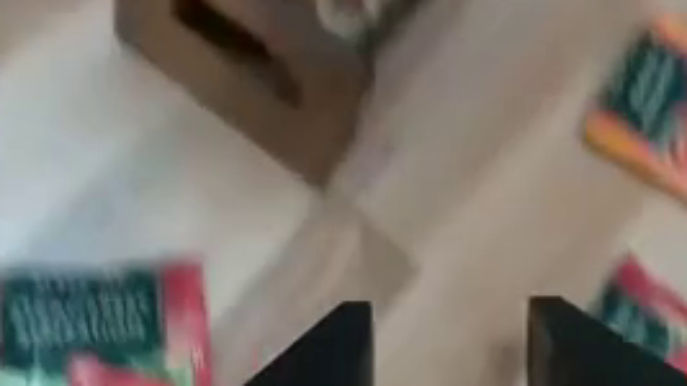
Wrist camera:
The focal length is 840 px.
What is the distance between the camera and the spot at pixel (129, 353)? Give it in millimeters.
220 mm
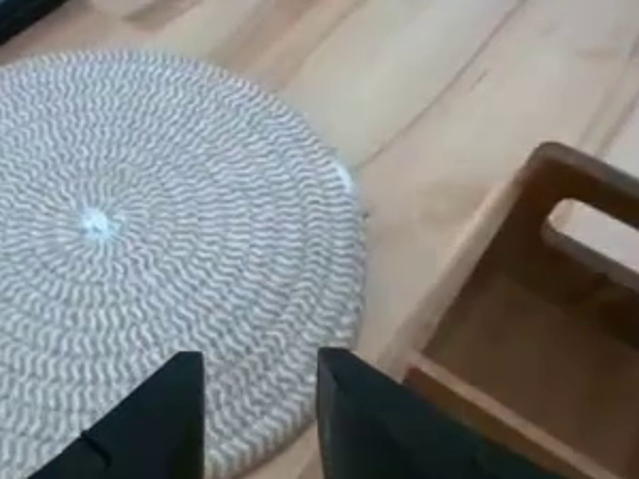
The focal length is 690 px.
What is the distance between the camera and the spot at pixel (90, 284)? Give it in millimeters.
225 mm
